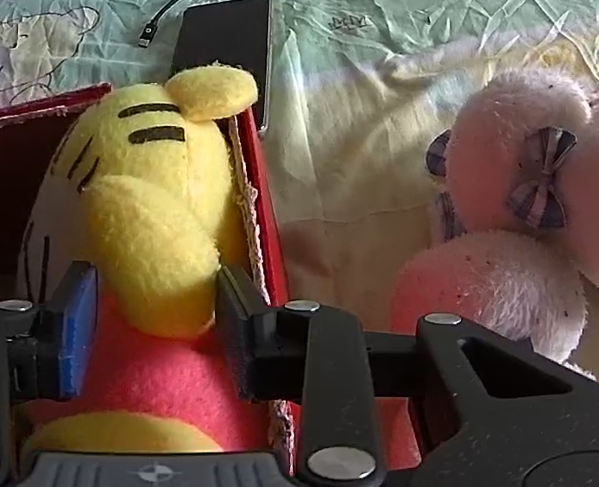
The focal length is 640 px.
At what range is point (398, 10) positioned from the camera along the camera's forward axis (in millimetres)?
479

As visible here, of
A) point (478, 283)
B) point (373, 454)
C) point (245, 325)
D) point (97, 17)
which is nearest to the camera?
point (373, 454)

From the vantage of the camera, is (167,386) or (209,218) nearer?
(167,386)

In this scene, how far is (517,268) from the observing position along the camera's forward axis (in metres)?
0.242

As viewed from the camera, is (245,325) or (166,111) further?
(166,111)

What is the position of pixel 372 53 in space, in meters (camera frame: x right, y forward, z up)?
(0.055, 0.450, 0.134)

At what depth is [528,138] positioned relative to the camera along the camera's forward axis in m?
0.255

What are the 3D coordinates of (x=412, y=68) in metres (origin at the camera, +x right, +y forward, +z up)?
(0.081, 0.431, 0.117)

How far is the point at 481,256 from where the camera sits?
248mm

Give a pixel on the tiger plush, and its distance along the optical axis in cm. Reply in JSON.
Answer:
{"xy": [145, 213], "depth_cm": 16.2}

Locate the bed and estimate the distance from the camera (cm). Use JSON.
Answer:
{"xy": [413, 41], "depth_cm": 45.1}

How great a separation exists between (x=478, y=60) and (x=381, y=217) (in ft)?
0.497

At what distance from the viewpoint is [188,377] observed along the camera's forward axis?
161 mm

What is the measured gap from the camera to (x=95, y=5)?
1.830ft

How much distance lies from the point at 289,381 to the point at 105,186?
0.083 meters

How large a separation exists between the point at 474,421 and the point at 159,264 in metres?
0.108

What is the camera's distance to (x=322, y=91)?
43.1 centimetres

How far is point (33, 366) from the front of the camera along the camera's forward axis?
0.093 meters

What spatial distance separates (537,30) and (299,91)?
0.187m
